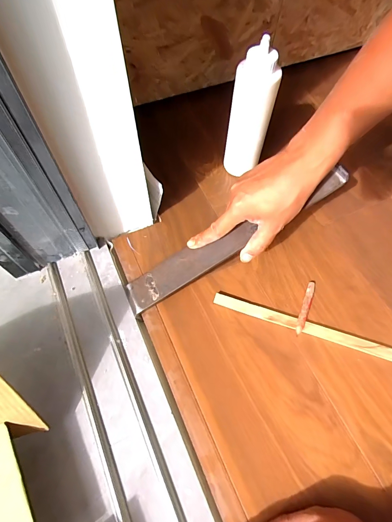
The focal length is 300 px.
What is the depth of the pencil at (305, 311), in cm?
42.9
